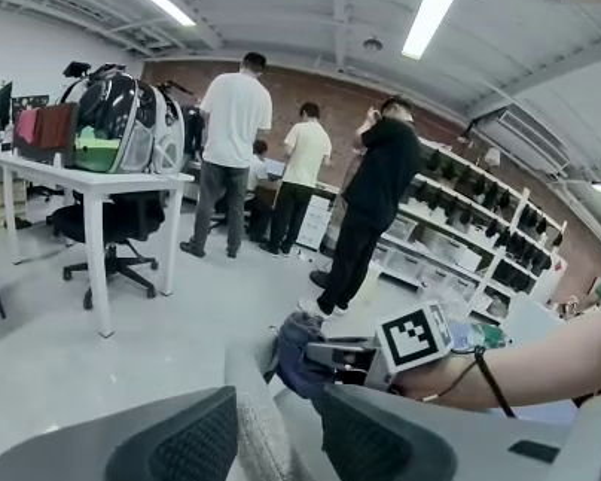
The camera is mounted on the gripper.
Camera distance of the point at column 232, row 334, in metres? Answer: 1.154
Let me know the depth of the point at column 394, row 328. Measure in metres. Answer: 0.230
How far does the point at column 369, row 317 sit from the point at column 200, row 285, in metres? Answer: 1.449
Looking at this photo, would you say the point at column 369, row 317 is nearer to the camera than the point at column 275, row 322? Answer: no
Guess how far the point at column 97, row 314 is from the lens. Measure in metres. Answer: 0.766
